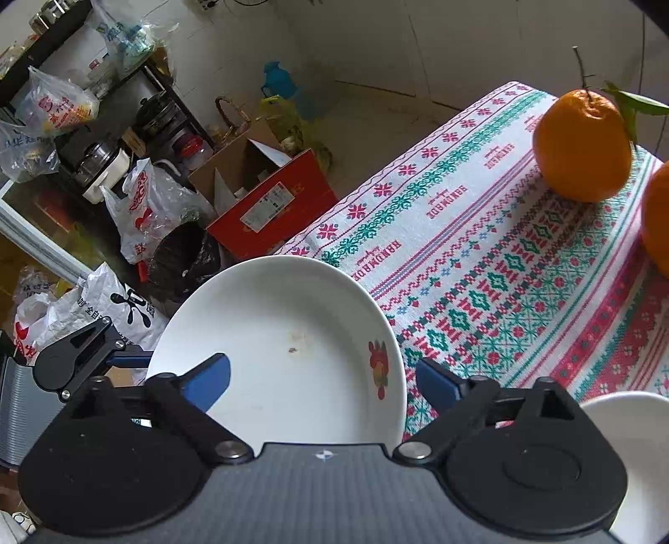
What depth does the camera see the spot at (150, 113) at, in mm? 1017 millimetres
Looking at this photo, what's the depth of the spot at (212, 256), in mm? 777 millimetres
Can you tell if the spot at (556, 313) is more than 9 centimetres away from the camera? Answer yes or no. yes
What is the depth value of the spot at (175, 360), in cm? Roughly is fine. 18 centimetres
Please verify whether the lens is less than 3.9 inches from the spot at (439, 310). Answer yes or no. no
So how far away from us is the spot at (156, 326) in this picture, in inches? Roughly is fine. 31 inches
